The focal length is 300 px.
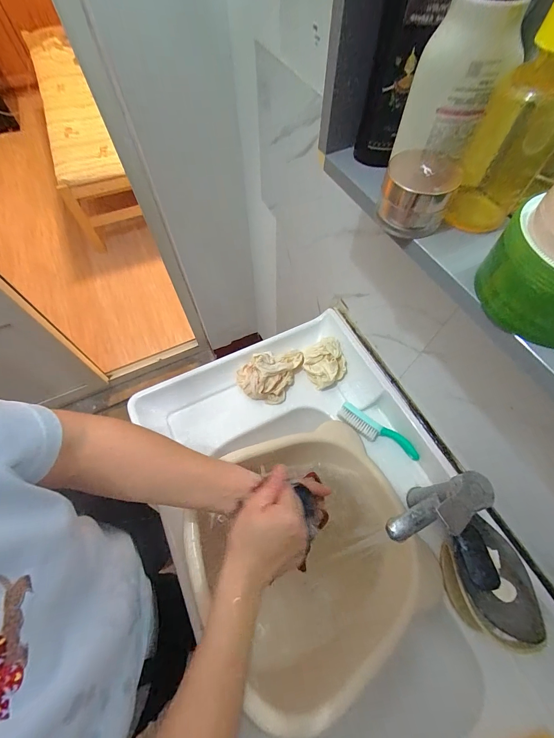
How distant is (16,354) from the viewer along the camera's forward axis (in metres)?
1.086

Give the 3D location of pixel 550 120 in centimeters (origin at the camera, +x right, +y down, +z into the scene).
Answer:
(18.9, -17.2, 20.9)

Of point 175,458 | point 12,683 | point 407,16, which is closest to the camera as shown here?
point 12,683

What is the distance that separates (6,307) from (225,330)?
77.9 centimetres

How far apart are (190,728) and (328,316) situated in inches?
23.78

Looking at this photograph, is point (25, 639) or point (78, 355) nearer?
point (25, 639)

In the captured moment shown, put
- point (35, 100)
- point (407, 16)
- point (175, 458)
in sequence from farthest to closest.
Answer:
point (35, 100) > point (175, 458) > point (407, 16)

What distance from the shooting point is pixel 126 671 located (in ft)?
0.941

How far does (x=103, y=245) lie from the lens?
6.277ft

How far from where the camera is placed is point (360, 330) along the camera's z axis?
24.30 inches

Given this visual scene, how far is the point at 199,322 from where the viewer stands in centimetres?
145.7

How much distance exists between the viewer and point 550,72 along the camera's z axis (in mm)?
207

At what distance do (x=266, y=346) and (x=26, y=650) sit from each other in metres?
0.511

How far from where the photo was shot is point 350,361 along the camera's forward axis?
63.3 cm

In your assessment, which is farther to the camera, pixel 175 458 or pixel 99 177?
pixel 99 177

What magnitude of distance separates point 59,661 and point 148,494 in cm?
14.6

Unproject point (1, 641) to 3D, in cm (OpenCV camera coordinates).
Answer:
(-17.2, 17.0, 18.9)

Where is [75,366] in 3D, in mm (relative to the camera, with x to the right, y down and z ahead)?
(-779, -9, 1175)

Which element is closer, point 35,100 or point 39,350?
point 39,350

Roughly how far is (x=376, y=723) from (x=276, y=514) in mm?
335

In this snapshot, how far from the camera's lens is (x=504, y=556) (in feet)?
1.421

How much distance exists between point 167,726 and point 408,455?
470 mm

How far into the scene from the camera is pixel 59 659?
21.8 cm
